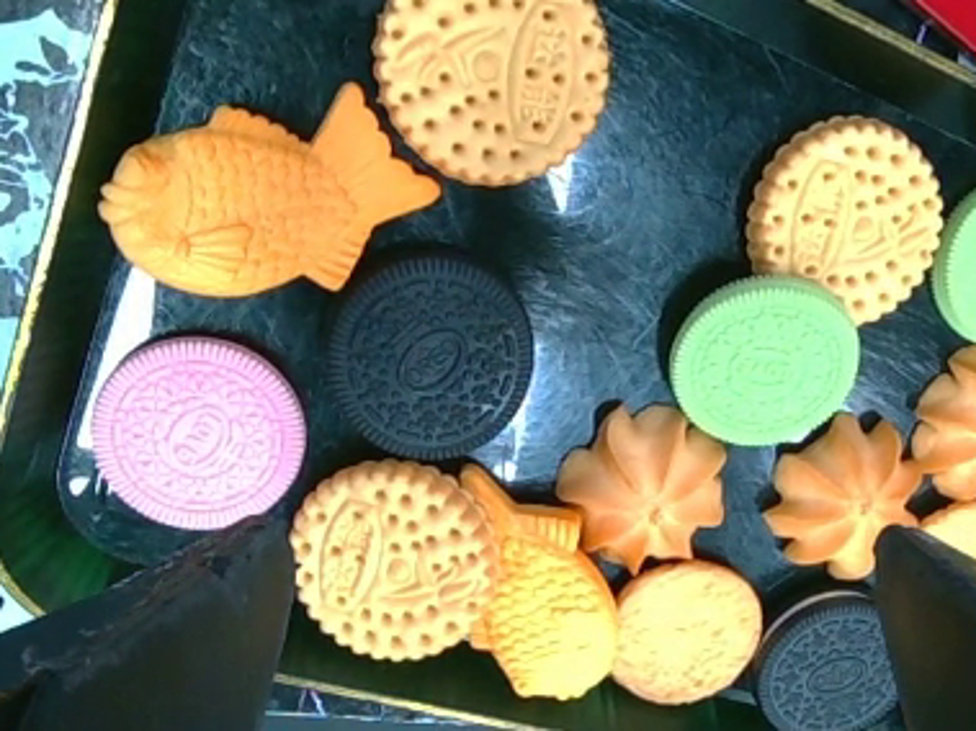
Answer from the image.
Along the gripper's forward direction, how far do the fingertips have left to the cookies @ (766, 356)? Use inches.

3.0 in

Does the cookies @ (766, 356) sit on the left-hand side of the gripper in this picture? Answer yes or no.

no

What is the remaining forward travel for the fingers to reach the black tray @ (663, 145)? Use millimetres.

109 mm

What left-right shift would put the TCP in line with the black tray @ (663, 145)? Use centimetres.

1.5 cm to the right

